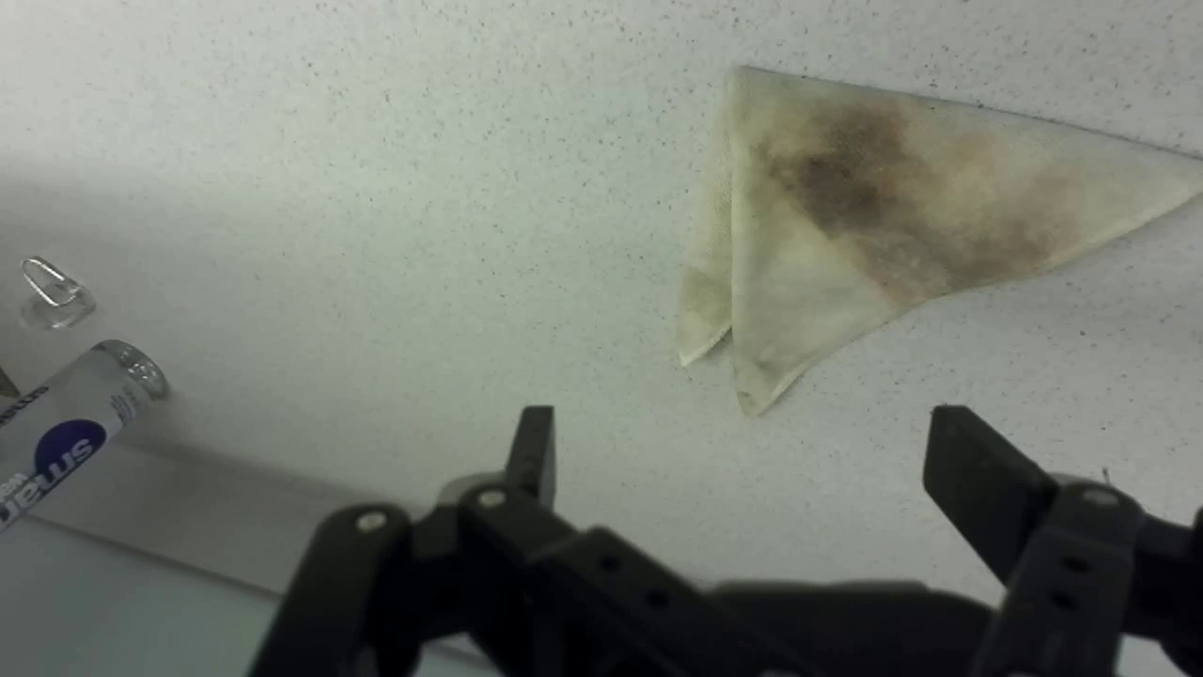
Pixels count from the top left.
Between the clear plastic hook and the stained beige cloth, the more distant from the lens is the clear plastic hook.
